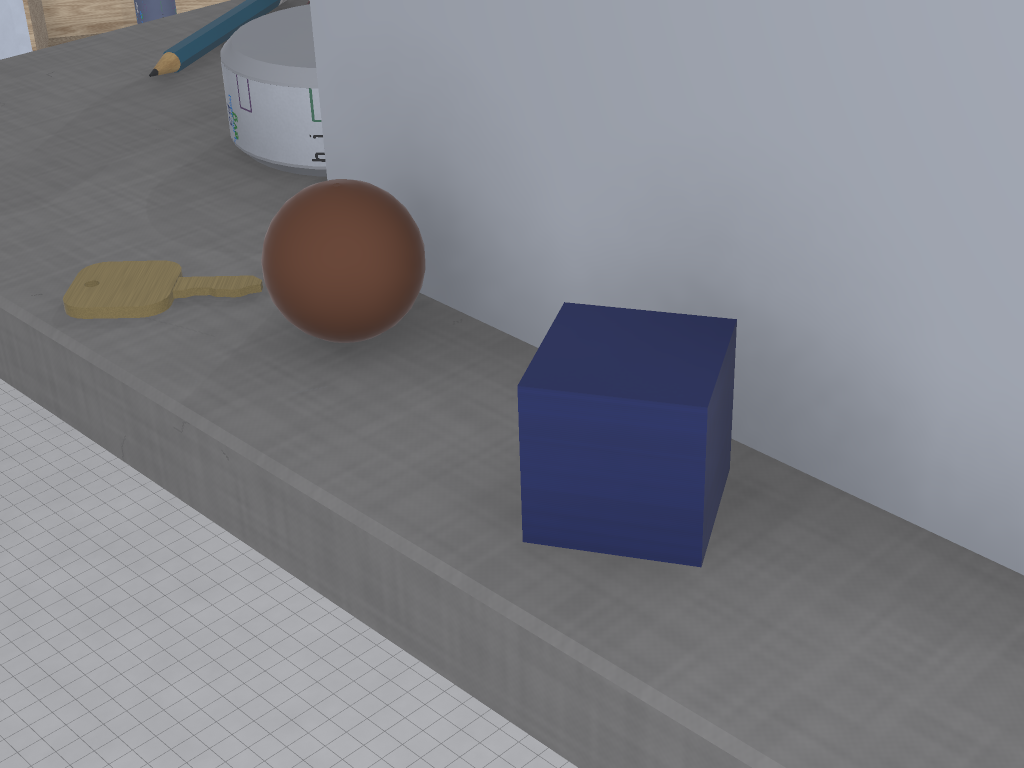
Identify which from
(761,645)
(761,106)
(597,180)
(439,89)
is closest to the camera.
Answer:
(761,645)

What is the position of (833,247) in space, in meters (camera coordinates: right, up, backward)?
(0.062, 0.026, -0.286)

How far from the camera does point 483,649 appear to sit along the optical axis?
0.29 metres

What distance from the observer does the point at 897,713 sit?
24.9cm

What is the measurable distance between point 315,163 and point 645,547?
219mm

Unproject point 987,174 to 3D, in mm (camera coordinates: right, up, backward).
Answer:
(81, 36, -255)

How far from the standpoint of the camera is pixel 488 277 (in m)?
0.37

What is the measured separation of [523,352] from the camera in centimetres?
36.3

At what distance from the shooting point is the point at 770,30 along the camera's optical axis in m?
0.28

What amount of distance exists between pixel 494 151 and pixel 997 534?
0.472ft

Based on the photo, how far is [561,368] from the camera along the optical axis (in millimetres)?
282

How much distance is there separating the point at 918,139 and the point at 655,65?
0.203 feet

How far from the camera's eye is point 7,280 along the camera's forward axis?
0.41m

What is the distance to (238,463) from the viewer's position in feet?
1.09

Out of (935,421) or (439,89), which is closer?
(935,421)

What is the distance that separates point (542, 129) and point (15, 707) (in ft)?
4.82

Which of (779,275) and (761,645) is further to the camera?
(779,275)
